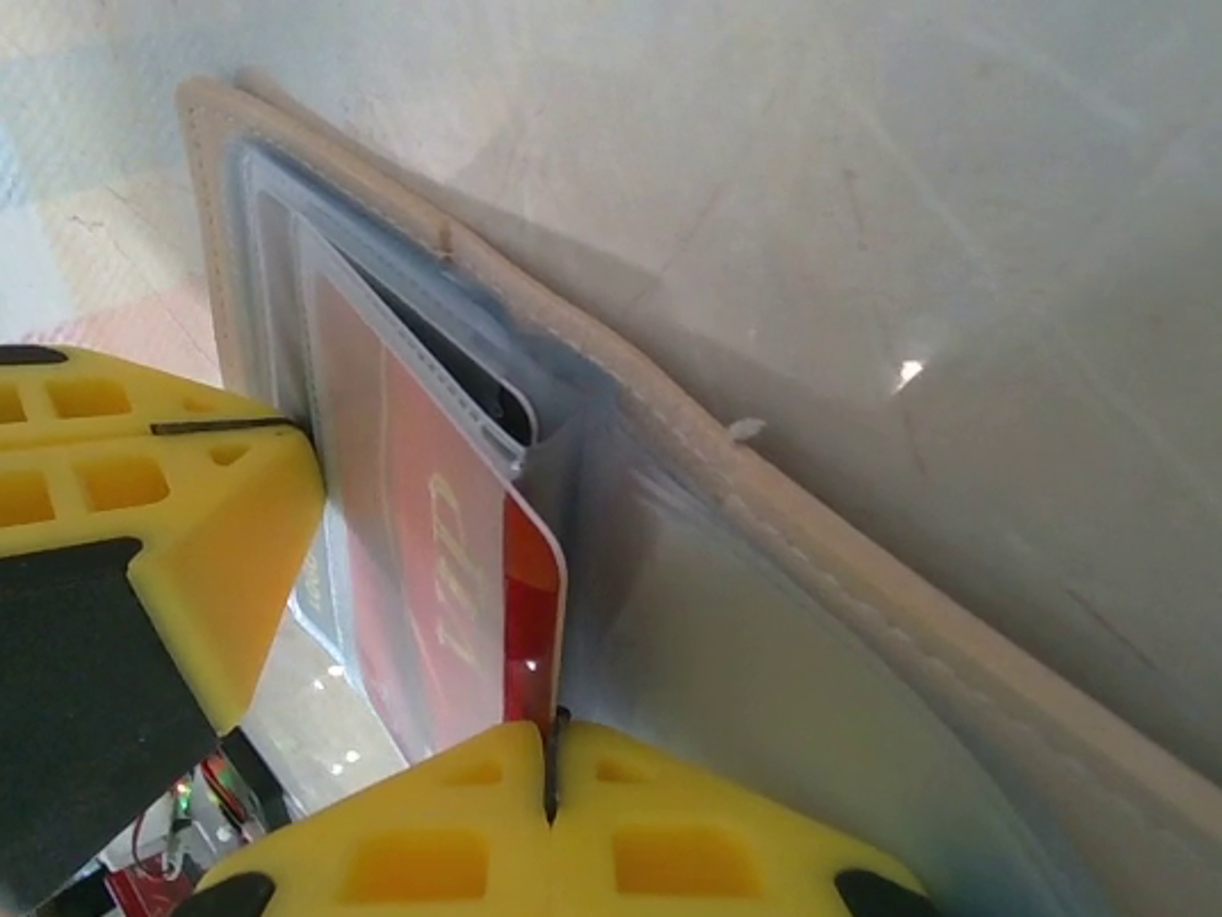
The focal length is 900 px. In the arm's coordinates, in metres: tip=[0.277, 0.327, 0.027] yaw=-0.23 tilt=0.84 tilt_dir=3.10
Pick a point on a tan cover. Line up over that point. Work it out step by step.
Tan cover: pixel (1182, 861)
Spot straight below the gripper: (631, 709)
Error right in the picture ≈ 0.046 m
Error up in the picture ≈ 0.026 m, ignoring height (the point only appears below the landing spot because of the viewpoint)
Picture right, in the arm's axes = (cos(yaw), sin(yaw)) = (cos(-0.23), sin(-0.23)) = (0.974, -0.228)
Picture up, in the arm's axes = (-sin(yaw), cos(yaw)) = (0.228, 0.974)
Move = error right * picture right + error up * picture up = 0.046 * (0.974, -0.228) + 0.026 * (0.228, 0.974) = (0.051, 0.015) m
Target = tip + move = (0.277, 0.327) + (0.051, 0.015) = (0.328, 0.342) m
Distance to move = sqrt(0.051^2 + 0.015^2) = 0.053 m
Lined up before the move (within 0.02 m)? 0.053 >= 0.02, so no
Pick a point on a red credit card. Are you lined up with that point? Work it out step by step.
Red credit card: pixel (459, 575)
Spot straight below the gripper: (631, 709)
Error right in the picture ≈ -0.015 m
Error up in the picture ≈ 0.017 m
Picture right, in the arm's axes = (cos(yaw), sin(yaw)) = (cos(-0.23), sin(-0.23)) = (0.974, -0.228)
Picture up, in the arm's axes = (-sin(yaw), cos(yaw)) = (0.228, 0.974)
Move = error right * picture right + error up * picture up = -0.015 * (0.974, -0.228) + 0.017 * (0.228, 0.974) = (-0.011, 0.020) m
Target = tip + move = (0.277, 0.327) + (-0.011, 0.020) = (0.266, 0.347) m
Distance to move = sqrt((-0.011)^2 + 0.020^2) = 0.023 m
Lined up (within 0.02 m)? 0.023 >= 0.02, so no
